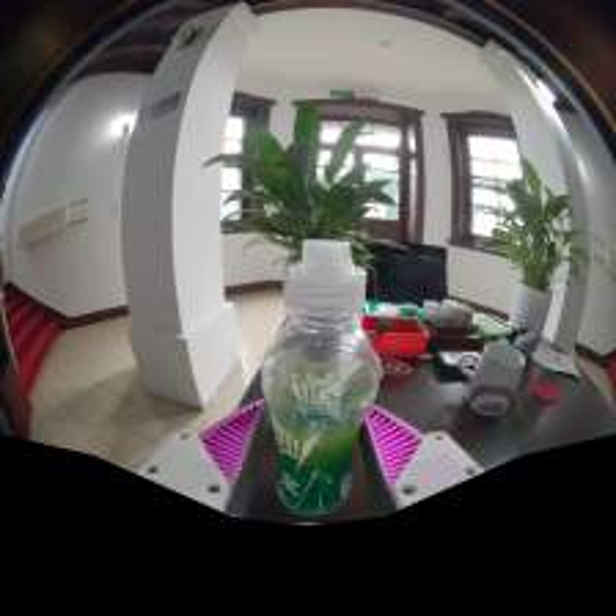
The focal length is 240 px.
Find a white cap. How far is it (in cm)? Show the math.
Pixel: (325, 284)
Opposite edges: (325, 240), (325, 317)
Size in pixels = 317 - 240 = 77 px
Real size: about 2.8 cm
Distance from the camera = focal length * real size / size in pixels = 240 * 2.8 / 77 = 8.7 cm
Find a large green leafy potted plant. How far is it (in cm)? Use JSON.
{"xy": [339, 213], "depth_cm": 47.9}
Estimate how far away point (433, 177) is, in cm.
265.0
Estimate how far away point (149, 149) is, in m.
0.766
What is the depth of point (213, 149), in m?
1.046
